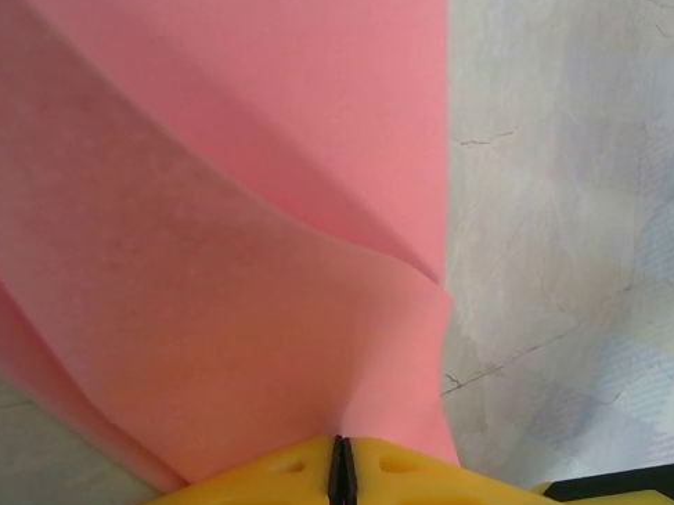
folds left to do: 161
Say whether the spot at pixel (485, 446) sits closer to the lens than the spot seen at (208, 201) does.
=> no
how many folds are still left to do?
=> there are 161 folds left to do.
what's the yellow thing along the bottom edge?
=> the gripper's fingers
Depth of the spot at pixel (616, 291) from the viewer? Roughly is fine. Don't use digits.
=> one hundred seventy-four millimetres
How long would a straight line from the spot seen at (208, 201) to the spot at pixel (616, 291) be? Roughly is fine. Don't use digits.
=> one hundred fifty-three millimetres
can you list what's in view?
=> there's a folded pink sheet of cloth or paper, a worn pale surface with cracks and faint checks, yellow gripper fingers and a bit of something black.
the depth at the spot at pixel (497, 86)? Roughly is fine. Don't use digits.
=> ninety-eight millimetres
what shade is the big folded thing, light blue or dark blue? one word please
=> pink
